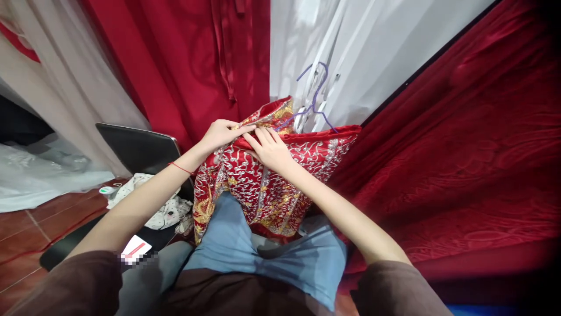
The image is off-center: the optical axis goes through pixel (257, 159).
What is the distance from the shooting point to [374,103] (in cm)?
50.4

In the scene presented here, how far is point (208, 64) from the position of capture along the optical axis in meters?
0.358

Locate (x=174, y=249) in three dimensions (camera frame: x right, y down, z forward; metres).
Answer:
(-0.261, 0.375, 0.432)

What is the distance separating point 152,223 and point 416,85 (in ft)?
3.292

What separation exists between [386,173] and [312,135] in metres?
0.211

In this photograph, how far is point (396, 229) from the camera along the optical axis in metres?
0.291

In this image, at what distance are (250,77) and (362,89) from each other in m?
0.395

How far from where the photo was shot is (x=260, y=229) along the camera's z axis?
0.926 metres

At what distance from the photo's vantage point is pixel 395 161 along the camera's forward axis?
1.024ft

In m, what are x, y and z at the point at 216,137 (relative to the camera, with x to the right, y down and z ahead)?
(-0.080, -0.054, 0.271)

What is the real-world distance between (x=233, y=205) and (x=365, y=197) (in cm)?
45.8

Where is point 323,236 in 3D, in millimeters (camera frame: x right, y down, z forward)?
(226, 354, 474)

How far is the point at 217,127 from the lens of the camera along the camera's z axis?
28.5 centimetres

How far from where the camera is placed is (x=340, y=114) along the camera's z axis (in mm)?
579

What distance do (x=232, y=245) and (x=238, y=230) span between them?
65mm

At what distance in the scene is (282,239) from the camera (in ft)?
2.993

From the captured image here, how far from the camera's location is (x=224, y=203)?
21.97 inches

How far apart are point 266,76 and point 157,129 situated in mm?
451
